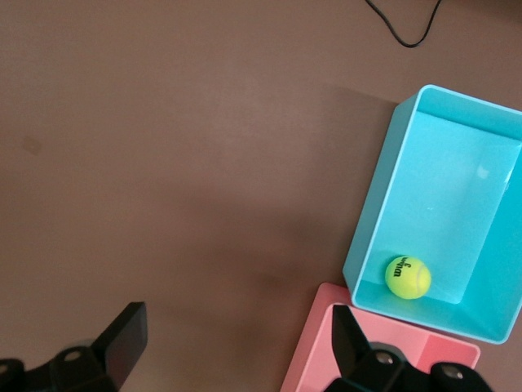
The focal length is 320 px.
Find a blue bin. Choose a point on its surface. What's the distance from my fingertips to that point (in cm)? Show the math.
Where the fingertips would meet: at (242, 312), depth: about 16.4 cm
Blue bin: at (371, 212), depth: about 47.9 cm
Forward = object depth - fingertip depth = 47.9 - 16.4 = 31.5 cm
Right of the fingertips: about 17.6 cm
Down from the fingertips: about -3.6 cm
Straight-line distance = sqrt(forward^2 + right^2 + down^2) = sqrt(31.5^2 + 17.6^2 + (-3.6)^2) = 36.3 cm
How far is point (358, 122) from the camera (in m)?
0.51
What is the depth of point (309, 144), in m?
0.52
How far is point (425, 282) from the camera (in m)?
0.50
